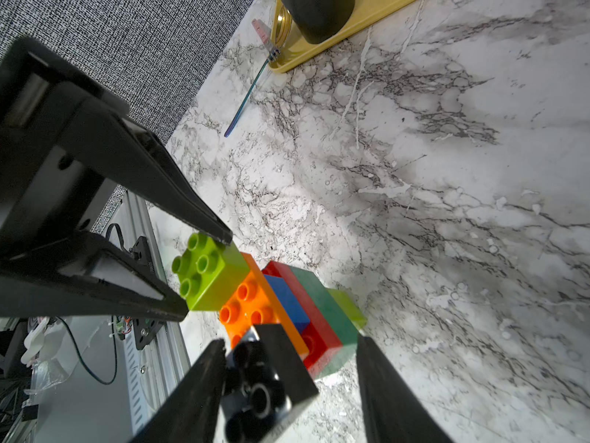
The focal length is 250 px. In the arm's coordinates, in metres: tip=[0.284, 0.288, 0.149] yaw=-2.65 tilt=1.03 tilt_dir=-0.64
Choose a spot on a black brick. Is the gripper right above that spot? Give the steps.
Black brick: pixel (269, 383)
Where the gripper would land: (290, 356)
Offset right in the image ≈ -0.003 m
Offset up in the image ≈ -0.008 m
Image right, in the arm's axes = (cos(yaw), sin(yaw)) = (cos(-2.65), sin(-2.65)) = (-0.882, -0.472)
Image up, in the arm's axes = (-sin(yaw), cos(yaw)) = (0.472, -0.882)
Move = offset right × image right + offset up × image up = -0.003 × (-0.882, -0.472) + (-0.008) × (0.472, -0.882) = (-0.001, 0.008) m
Target = tip + move = (0.284, 0.288) + (-0.001, 0.008) = (0.283, 0.296) m
Distance to move = √((-0.001)² + 0.008²) = 0.008 m
Lined up (within 0.02 m)? 0.008 < 0.02, so yes
